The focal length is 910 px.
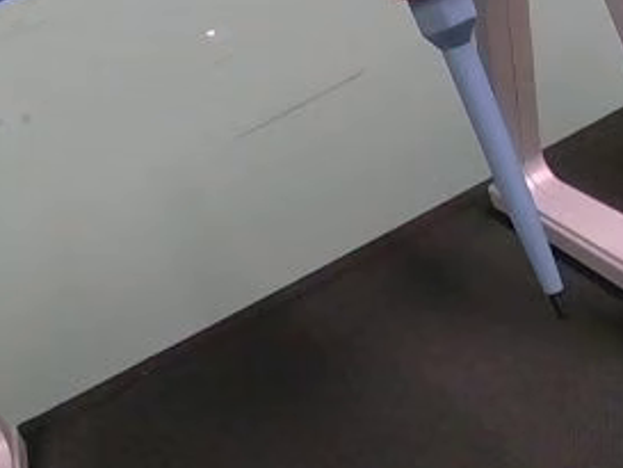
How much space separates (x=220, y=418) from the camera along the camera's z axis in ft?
1.231

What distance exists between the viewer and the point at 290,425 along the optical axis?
0.359m

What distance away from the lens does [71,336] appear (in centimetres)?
69.8

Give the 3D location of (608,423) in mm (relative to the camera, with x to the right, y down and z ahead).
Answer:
(93, 60, 304)

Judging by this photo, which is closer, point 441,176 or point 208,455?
point 208,455

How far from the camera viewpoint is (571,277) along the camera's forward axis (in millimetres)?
373

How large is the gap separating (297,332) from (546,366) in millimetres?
111

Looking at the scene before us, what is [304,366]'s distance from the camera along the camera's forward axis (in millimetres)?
384

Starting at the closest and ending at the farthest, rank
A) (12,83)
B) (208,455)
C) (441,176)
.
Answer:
(208,455) → (12,83) → (441,176)

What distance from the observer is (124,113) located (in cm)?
65.4

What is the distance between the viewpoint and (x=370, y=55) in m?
0.698

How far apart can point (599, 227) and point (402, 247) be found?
9.6cm

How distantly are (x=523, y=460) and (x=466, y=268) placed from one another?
0.380ft

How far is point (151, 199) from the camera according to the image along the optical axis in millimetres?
683

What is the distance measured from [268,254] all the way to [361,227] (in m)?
0.080

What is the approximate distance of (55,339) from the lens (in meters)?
0.695

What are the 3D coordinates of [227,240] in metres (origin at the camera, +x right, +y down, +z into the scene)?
(-0.067, 0.005, 0.710)

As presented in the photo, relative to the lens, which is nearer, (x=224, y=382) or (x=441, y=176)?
(x=224, y=382)

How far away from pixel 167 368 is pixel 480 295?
0.470ft

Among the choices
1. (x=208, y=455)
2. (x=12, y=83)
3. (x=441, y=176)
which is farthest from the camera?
(x=441, y=176)

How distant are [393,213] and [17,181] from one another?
0.299 meters

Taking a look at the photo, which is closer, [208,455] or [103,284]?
[208,455]

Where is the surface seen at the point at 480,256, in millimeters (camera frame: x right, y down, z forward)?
(72, 9, 405)
